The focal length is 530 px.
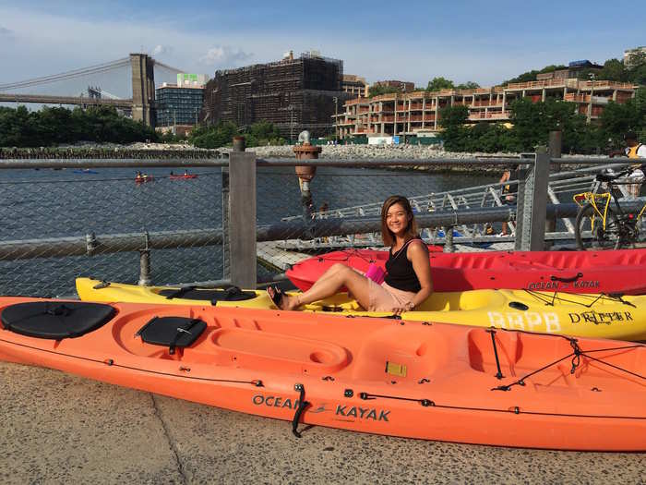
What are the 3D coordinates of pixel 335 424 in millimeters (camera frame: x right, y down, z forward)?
(63, 920, 2656)

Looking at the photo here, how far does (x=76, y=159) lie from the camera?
13.9 feet

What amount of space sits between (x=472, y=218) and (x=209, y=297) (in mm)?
3584

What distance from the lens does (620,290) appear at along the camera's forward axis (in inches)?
189

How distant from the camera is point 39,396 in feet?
10.0

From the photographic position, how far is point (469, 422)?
98.6 inches

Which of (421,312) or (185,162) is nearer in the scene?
(421,312)

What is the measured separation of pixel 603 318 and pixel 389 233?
65.7 inches

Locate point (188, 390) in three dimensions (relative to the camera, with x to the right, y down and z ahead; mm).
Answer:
(-718, 790, 2809)

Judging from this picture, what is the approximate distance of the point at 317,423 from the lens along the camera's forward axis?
2.68 m

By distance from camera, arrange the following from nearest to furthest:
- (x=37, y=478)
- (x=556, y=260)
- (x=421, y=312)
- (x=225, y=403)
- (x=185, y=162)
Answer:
(x=37, y=478) → (x=225, y=403) → (x=421, y=312) → (x=185, y=162) → (x=556, y=260)

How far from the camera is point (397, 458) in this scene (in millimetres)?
2533

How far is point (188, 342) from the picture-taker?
3174mm

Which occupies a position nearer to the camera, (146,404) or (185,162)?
(146,404)

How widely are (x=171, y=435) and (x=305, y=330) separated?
1107 mm

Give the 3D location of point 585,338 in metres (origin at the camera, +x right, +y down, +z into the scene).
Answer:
(1.59, 0.58, 3.18)

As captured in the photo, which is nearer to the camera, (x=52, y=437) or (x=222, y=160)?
(x=52, y=437)

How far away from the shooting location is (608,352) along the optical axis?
3064 mm

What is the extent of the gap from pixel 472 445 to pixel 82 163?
351 cm

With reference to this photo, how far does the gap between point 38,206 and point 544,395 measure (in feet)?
17.8

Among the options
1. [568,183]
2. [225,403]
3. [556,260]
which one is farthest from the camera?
[568,183]

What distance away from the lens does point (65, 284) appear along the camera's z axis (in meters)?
11.8

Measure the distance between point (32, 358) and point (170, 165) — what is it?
6.41 ft
